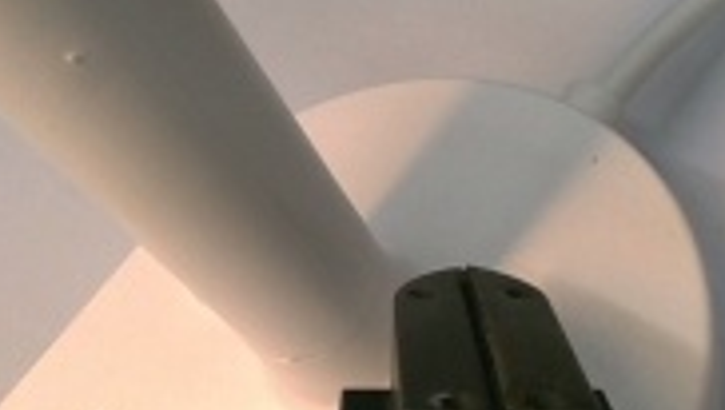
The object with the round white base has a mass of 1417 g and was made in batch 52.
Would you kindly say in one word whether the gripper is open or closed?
Closed
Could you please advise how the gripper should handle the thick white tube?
Grip it gently and steadily.
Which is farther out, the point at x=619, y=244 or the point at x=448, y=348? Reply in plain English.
That's the point at x=619, y=244.
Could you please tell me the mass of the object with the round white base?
Its mass is 1417 g.
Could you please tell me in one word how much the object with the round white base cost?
Unknown
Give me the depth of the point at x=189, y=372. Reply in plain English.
It's roughly 13.6 centimetres from the lens.
